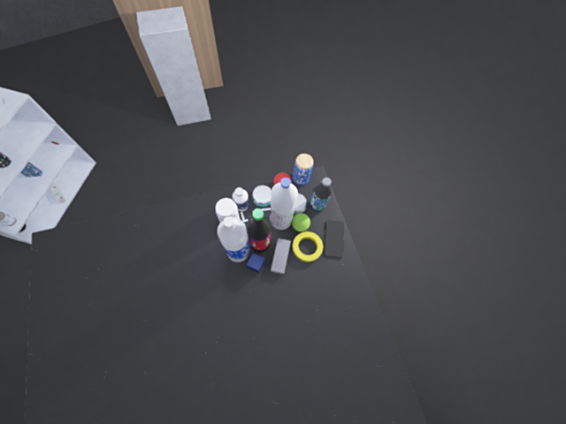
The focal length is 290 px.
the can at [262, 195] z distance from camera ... 1168 mm
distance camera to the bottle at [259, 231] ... 920 mm
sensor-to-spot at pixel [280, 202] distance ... 933 mm
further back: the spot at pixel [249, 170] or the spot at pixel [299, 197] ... the spot at pixel [249, 170]
